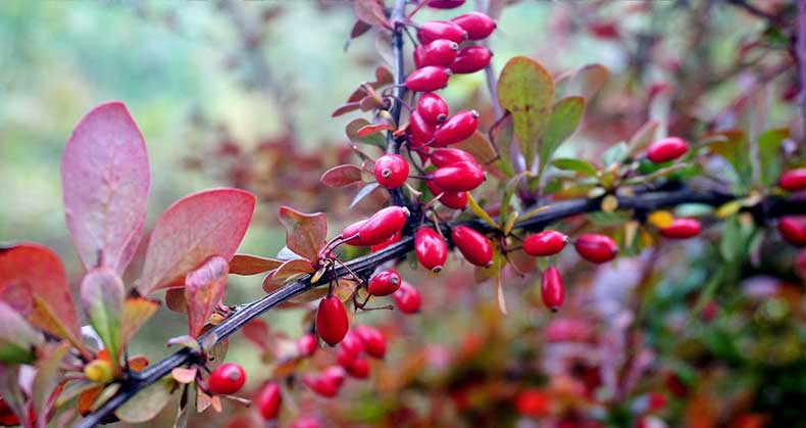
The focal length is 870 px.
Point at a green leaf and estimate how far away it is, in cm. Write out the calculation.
Pixel: (526, 101)
Edges: (521, 56), (531, 168)
Size in pixels = sqrt((531 - 521)^2 + (168 - 56)^2) = 112 px
True size ≈ 1.9 cm
Distance = focal length * true size / size in pixels = 870 * 1.9 / 112 = 14.8 cm
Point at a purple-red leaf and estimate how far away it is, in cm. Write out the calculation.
Pixel: (106, 186)
Edges: (106, 266), (108, 102)
Size in pixels = sqrt((108 - 106)^2 + (266 - 102)^2) = 164 px
True size ≈ 2.2 cm
Distance = focal length * true size / size in pixels = 870 * 2.2 / 164 = 11.7 cm
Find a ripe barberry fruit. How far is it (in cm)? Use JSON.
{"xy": [376, 227], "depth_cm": 12.0}
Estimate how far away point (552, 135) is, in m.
0.16
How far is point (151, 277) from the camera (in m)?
0.12
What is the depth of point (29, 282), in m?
0.11
